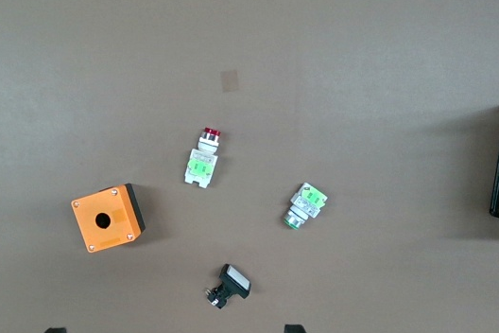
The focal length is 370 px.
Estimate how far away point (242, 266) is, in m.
0.557
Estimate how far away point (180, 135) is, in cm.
53.7
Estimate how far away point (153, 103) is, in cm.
53.3
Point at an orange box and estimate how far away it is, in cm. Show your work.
Location: (109, 216)
Edge pixels: (79, 228), (138, 208)
Apparent size = sqrt((138 - 79)^2 + (228 - 208)^2) = 62 px
Actual size ≈ 8.6 cm
Depth = focal length * actual size / apparent size = 370 * 8.6 / 62 = 51.3 cm
